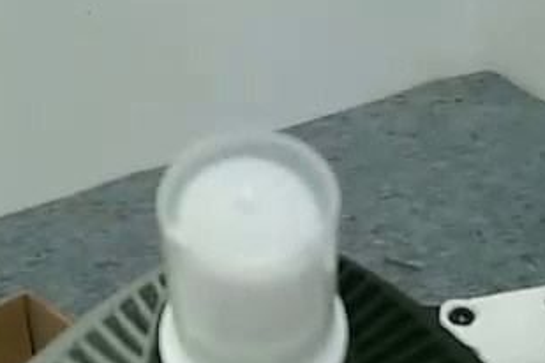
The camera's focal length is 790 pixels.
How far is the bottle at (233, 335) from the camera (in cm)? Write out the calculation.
Physical size ≈ 2.6 cm
Opposite edges: (159, 340), (345, 330)
Size in the image = √((345 - 159)² + (340 - 330)²) = 186 px
Depth = focal length × physical size / size in the image = 790 × 2.6 / 186 = 11.0 cm
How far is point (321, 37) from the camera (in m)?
0.719
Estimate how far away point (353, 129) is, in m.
0.719
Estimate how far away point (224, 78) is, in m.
0.660
